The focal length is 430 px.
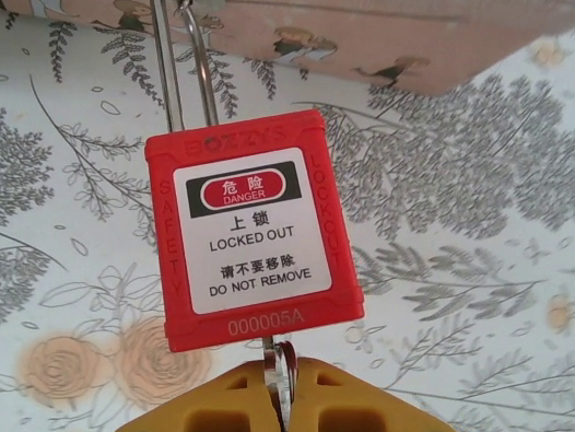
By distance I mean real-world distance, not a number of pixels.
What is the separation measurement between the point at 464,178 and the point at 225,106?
0.117 m

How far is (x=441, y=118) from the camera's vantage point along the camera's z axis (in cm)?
20.7

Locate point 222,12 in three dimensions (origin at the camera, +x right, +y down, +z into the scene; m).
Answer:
(-0.023, -0.072, 0.153)

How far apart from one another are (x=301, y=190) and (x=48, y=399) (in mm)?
156

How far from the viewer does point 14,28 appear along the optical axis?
0.175 metres

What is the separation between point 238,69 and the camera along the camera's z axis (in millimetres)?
191

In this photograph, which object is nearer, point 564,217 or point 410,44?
point 410,44

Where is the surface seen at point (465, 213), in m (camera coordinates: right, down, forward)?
(0.086, -0.001, 0.208)

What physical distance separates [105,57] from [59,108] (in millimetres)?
29

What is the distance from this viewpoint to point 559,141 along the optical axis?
8.58 inches

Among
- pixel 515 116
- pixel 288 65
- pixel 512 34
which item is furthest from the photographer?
pixel 515 116

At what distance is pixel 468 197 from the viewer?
8.21 inches

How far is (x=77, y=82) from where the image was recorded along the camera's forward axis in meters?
0.179

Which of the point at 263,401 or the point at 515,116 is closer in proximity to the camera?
the point at 263,401

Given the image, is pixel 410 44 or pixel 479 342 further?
pixel 479 342

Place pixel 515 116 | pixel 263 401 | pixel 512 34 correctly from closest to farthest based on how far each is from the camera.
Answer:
pixel 263 401, pixel 512 34, pixel 515 116

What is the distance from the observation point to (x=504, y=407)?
0.209 metres

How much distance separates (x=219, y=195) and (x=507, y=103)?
0.600 feet

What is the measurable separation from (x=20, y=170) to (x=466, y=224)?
20.0cm

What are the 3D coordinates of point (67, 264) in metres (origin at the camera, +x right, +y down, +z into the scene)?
(-0.092, 0.020, 0.176)

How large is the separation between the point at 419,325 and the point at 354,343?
3.3cm

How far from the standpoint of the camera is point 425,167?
0.205 m

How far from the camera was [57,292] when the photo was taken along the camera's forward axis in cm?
17.5
